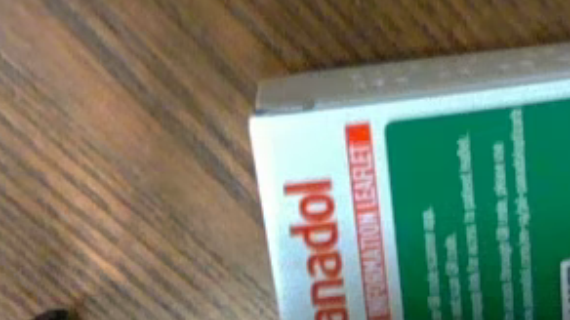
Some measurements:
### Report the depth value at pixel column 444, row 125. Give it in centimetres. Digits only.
6.8

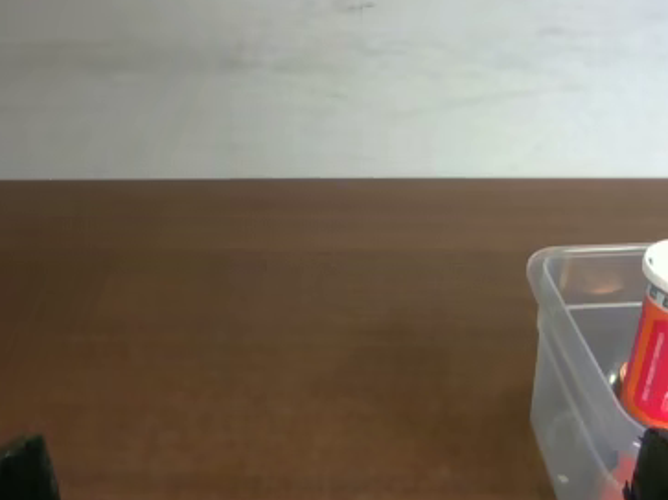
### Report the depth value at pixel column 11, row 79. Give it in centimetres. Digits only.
62.2

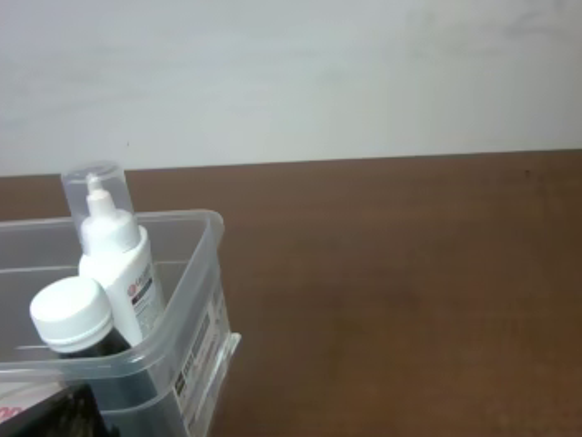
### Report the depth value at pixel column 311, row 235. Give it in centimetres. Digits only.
48.7

